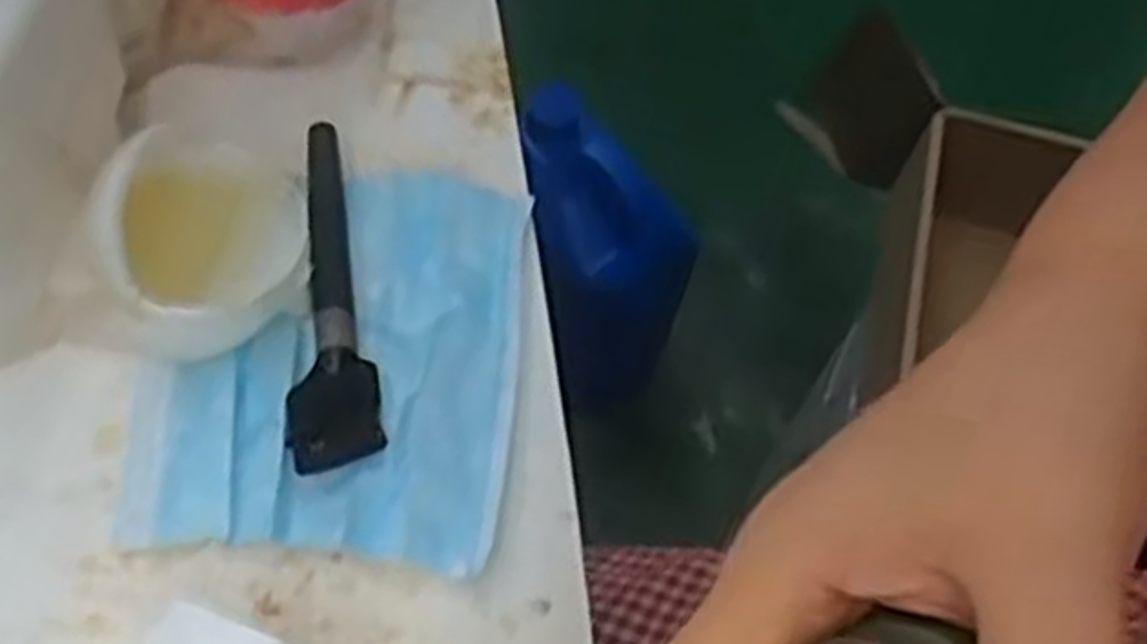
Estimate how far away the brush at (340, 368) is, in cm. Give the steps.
Opposite edges: (311, 127), (353, 467)
True size across the line of sight ≈ 11.7 cm
Size in pixels = √((353 − 311)² + (467 − 127)²) = 343 px
Focal length ≈ 1330 px
Distance = focal length × true size / size in pixels = 1330 × 11.7 / 343 = 45.4 cm
